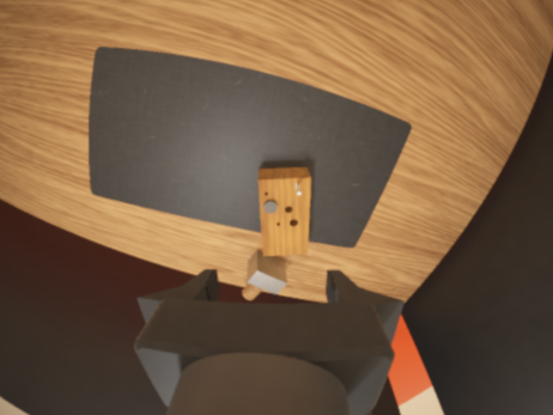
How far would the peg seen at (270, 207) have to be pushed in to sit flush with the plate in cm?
0.8 cm

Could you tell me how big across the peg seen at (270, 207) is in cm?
2.3 cm

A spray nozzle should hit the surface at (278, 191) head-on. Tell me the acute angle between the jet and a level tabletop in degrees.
90°

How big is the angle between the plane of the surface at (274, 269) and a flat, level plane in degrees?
90°

